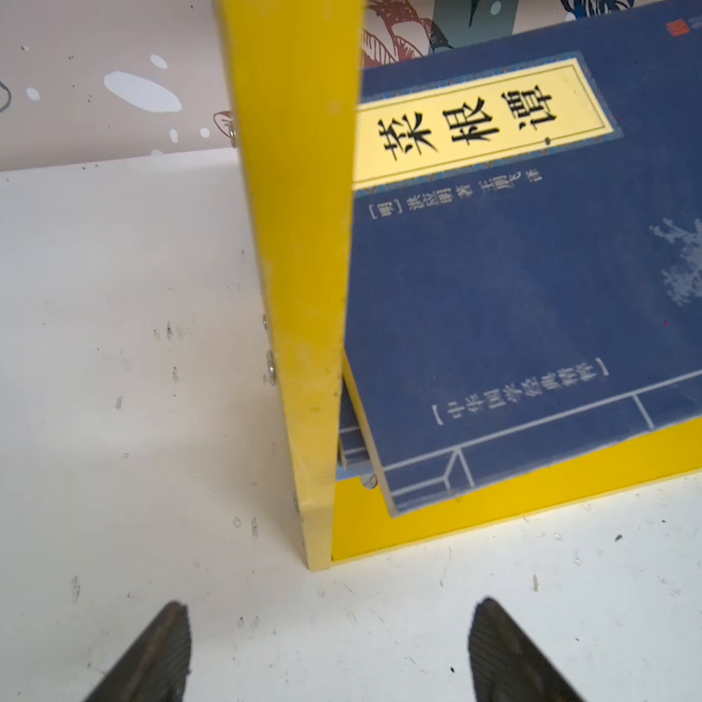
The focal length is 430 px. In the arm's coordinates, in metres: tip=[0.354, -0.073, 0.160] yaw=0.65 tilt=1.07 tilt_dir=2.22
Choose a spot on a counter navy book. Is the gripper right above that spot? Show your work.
Counter navy book: at (634, 246)
Where the gripper would land: (324, 663)
Gap right in the image ≈ 0.098 m
Gap up in the image ≈ 0.094 m
Image right, in the arm's axes = (cos(yaw), sin(yaw)) = (cos(0.65), sin(0.65)) = (0.796, 0.605)
Image up, in the arm's axes = (-sin(yaw), cos(yaw)) = (-0.605, 0.796)
Move = gap right × image right + gap up × image up = 0.098 × (0.796, 0.605) + 0.094 × (-0.605, 0.796) = (0.021, 0.134) m
Target = tip + move = (0.354, -0.073) + (0.021, 0.134) = (0.375, 0.061) m
Length of the move = √(0.021² + 0.134²) = 0.136 m
Lined up (within 0.02 m)? 0.136 ≥ 0.02, so no
